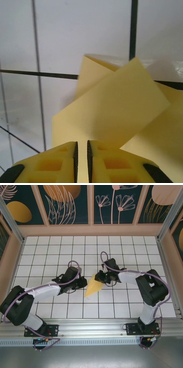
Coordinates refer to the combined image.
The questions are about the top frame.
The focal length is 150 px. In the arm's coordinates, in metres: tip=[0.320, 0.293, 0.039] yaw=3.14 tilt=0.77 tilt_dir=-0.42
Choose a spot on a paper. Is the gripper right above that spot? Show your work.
Paper: at (121, 110)
Going straight down, the gripper lands at: (100, 137)
Gap right in the picture ≈ 0.014 m
Gap up in the picture ≈ 0.022 m
Picture right, in the arm's axes = (cos(yaw), sin(yaw)) = (cos(3.14), sin(3.14)) = (-1.000, 0.002)
Picture up, in the arm's axes = (-sin(yaw), cos(yaw)) = (-0.002, -1.000)
Move = gap right × picture right + gap up × picture up = 0.014 × (-1.000, 0.002) + 0.022 × (-0.002, -1.000) = (-0.014, -0.022) m
Target = tip + move = (0.320, 0.293) + (-0.014, -0.022) = (0.306, 0.271) m
Length of the move = √((-0.014)² + (-0.022)²) = 0.026 m
Lined up (within 0.02 m)? 0.026 ≥ 0.02, so no
